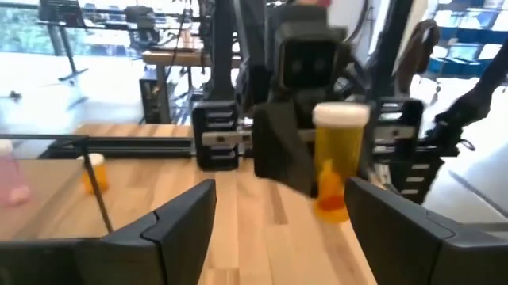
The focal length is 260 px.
Considering only the image's vertical axis, to reach the bottle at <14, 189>, which way does the white cap at <334, 114> need to move? down
Horizontally speaking, does the white cap at <334, 114> need to move left or right to be in the middle of the image? left
Compared with the bottle, which side is the white cap at <334, 114> on in the image, left or right? right
The bottle is the goal; which way does the white cap at <334, 114> move relative to the camera: farther or closer? farther
